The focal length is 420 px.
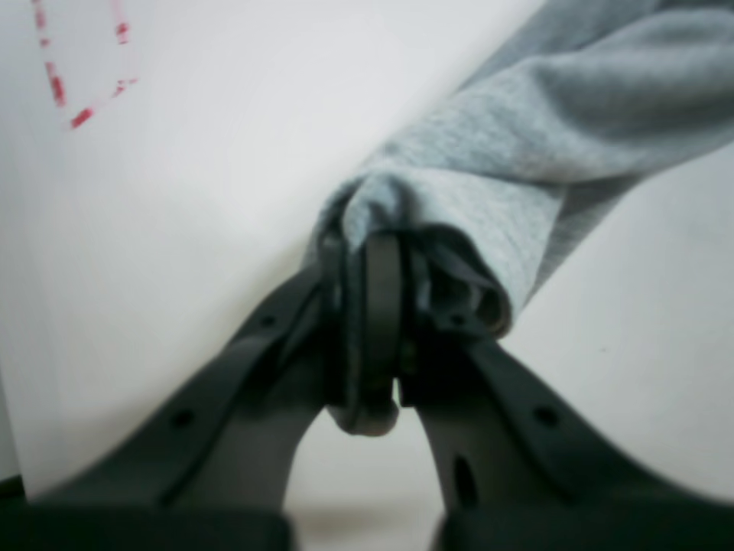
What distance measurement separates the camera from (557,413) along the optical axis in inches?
2.55

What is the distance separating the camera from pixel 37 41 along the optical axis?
34.5 cm

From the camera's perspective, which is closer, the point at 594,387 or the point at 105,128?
the point at 594,387

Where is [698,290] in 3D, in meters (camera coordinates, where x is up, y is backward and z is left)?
(-0.005, -0.149, -0.120)

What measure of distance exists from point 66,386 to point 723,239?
408 mm

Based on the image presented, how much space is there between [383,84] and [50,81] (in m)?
0.300

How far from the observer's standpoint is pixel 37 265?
334mm

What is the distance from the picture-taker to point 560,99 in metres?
0.143

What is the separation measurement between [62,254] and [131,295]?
85 millimetres

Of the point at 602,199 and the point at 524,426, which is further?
the point at 602,199

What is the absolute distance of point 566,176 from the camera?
0.149 m

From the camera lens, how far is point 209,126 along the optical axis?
0.258 m

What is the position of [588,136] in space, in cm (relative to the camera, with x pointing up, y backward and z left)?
(4.8, -14.4, -7.7)

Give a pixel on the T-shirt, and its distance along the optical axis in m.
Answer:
(483,154), 0.144 m

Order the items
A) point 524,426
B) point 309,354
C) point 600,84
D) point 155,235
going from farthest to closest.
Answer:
point 155,235
point 600,84
point 309,354
point 524,426

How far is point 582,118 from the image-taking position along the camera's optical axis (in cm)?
14.4

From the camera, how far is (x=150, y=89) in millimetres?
282

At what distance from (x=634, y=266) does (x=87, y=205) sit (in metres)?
0.349
